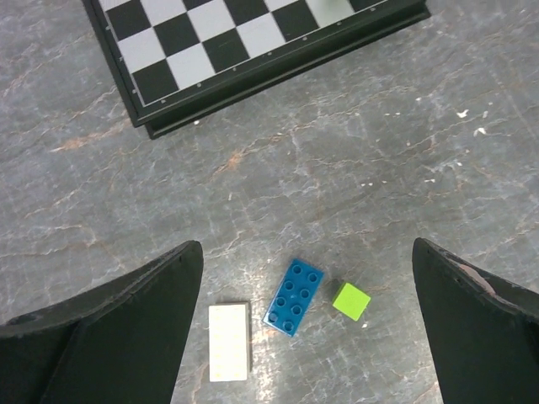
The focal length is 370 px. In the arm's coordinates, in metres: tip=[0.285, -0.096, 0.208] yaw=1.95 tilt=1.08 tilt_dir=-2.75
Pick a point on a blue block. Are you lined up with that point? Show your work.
Blue block: at (303, 277)
Spot straight below the gripper: (312, 262)
Gap right in the picture ~ -0.008 m
Gap up in the picture ~ -0.013 m
Picture right, in the arm's axes = (cos(yaw), sin(yaw)) = (cos(1.95), sin(1.95)) = (-0.370, 0.929)
Picture up, in the arm's axes = (-sin(yaw), cos(yaw)) = (-0.929, -0.370)
Move = gap right * picture right + gap up * picture up = -0.008 * (-0.370, 0.929) + (-0.013) * (-0.929, -0.370) = (0.015, -0.003) m
Target = tip + move = (0.285, -0.096) + (0.015, -0.003) = (0.300, -0.099) m
Distance to move = sqrt(0.015**2 + (-0.003)**2) = 0.015 m
Lined up (within 0.02 m)? 0.015 < 0.02, so yes
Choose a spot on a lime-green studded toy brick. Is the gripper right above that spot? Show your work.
Lime-green studded toy brick: at (350, 302)
Spot straight below the gripper: (312, 262)
Gap right in the picture ~ 0.033 m
Gap up in the picture ~ -0.034 m
Picture right, in the arm's axes = (cos(yaw), sin(yaw)) = (cos(1.95), sin(1.95)) = (-0.370, 0.929)
Picture up, in the arm's axes = (-sin(yaw), cos(yaw)) = (-0.929, -0.370)
Move = gap right * picture right + gap up * picture up = 0.033 * (-0.370, 0.929) + (-0.034) * (-0.929, -0.370) = (0.019, 0.043) m
Target = tip + move = (0.285, -0.096) + (0.019, 0.043) = (0.304, -0.053) m
Distance to move = sqrt(0.019**2 + 0.043**2) = 0.047 m
Lined up (within 0.02 m)? 0.047 >= 0.02, so no
